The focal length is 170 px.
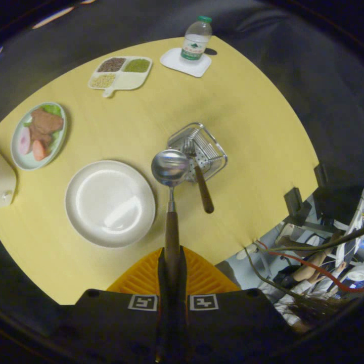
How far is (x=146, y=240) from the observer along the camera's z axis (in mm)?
354

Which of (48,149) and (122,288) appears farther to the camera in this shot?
(48,149)

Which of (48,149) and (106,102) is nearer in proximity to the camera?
(48,149)

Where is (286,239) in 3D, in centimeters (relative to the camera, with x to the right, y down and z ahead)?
(98.4, 60.6, 124.4)

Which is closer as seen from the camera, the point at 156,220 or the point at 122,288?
the point at 122,288

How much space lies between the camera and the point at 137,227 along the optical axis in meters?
0.340

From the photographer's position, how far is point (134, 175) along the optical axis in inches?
13.02

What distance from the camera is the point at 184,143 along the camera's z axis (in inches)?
14.14

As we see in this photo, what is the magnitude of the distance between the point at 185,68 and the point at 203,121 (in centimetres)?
20.8

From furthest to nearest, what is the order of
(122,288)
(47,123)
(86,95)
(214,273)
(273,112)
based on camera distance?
(273,112), (86,95), (47,123), (214,273), (122,288)

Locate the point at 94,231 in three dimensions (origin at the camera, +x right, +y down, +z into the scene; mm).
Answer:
(-200, 130, 328)

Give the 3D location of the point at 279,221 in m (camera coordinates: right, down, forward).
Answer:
(0.287, 0.127, 0.411)

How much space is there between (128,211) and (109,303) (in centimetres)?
30.4

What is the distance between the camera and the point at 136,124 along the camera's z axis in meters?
0.358

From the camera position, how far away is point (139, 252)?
352 millimetres

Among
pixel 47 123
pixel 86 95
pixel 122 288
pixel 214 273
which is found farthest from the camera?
pixel 86 95

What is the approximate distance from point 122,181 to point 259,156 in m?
0.346

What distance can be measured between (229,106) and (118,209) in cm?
40.6

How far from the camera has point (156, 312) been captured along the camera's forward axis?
4.9 centimetres

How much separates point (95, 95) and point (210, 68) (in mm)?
347

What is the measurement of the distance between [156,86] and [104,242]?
461mm

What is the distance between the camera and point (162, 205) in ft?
1.181

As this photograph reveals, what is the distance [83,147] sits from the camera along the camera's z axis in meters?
0.339
